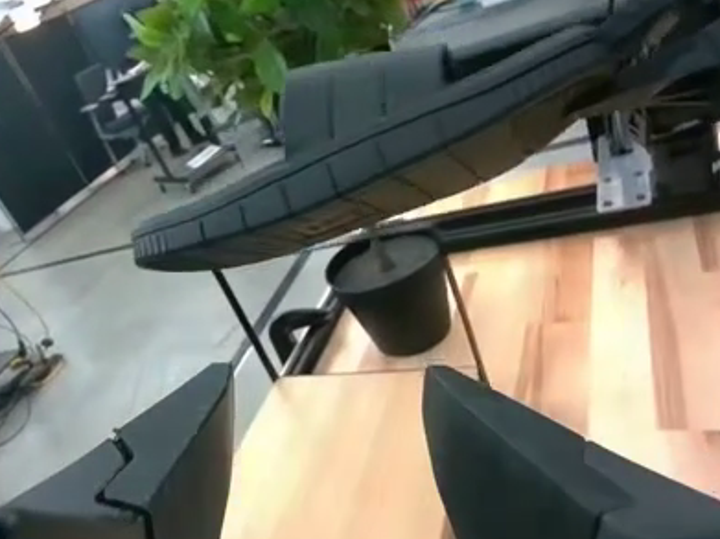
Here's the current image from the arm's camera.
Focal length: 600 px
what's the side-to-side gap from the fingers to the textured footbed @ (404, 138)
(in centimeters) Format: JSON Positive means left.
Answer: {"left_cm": -4.1}
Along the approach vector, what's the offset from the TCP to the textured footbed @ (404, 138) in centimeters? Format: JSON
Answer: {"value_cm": 14.9}
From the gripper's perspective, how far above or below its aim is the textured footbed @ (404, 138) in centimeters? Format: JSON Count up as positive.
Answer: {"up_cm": 2.9}
